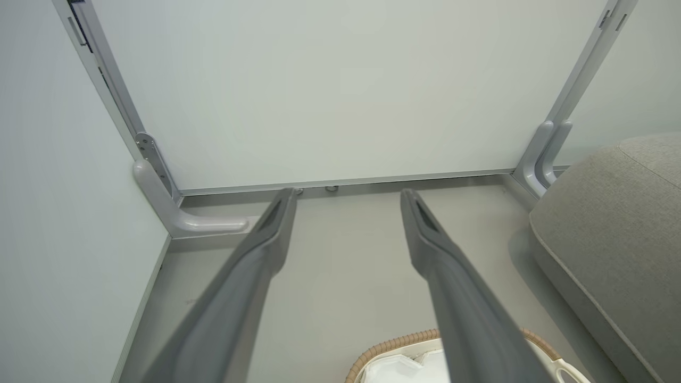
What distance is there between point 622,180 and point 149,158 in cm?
85.8

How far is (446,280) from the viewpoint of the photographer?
71mm

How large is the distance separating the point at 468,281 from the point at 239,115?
1.759 ft

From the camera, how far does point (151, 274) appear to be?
44.8cm

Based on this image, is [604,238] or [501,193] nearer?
[604,238]

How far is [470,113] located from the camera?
61.4 centimetres

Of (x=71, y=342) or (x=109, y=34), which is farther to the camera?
(x=109, y=34)

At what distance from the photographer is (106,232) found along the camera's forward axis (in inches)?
13.67

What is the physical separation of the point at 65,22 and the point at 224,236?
46.5 cm

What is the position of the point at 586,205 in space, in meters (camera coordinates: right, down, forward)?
(0.418, 0.037, 0.428)

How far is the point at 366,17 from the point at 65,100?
44.5 centimetres

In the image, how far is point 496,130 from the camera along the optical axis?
2.166 ft

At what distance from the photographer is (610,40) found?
550 millimetres

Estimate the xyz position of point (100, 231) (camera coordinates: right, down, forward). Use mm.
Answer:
(-323, 64, 337)

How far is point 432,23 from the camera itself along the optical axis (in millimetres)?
469

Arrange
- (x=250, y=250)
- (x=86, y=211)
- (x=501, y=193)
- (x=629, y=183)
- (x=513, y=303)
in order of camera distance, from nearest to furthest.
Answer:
1. (x=250, y=250)
2. (x=86, y=211)
3. (x=629, y=183)
4. (x=513, y=303)
5. (x=501, y=193)

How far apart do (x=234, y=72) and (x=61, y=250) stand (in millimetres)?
358

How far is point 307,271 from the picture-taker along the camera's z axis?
0.567m

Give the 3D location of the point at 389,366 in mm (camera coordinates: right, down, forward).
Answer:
(64, 240, 336)

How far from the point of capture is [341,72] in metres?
0.501

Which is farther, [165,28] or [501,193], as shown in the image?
[501,193]

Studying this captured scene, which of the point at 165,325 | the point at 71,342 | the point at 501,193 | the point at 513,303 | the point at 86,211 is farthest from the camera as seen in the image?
the point at 501,193

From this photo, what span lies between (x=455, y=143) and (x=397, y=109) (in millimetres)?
200
